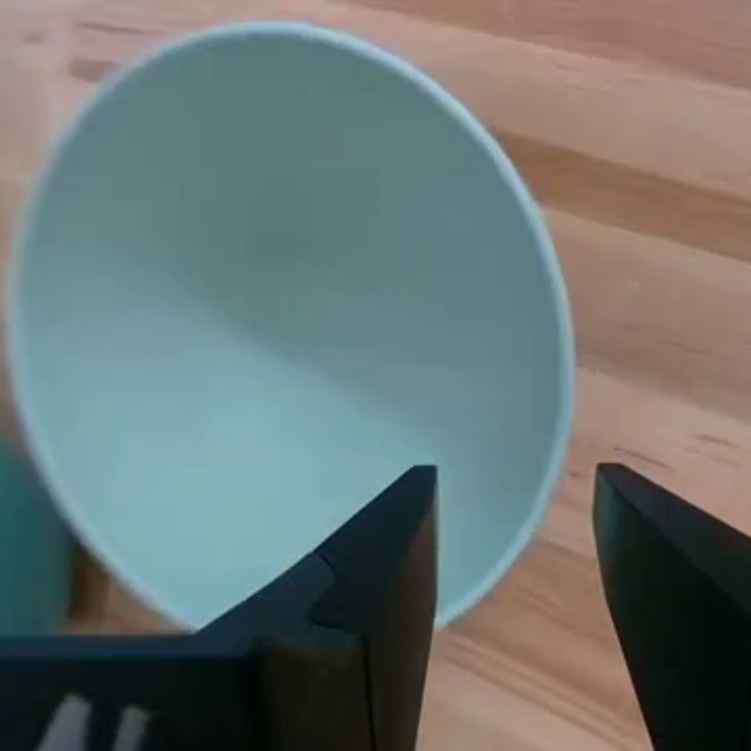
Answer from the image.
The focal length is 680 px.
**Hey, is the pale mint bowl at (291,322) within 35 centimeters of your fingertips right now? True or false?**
true

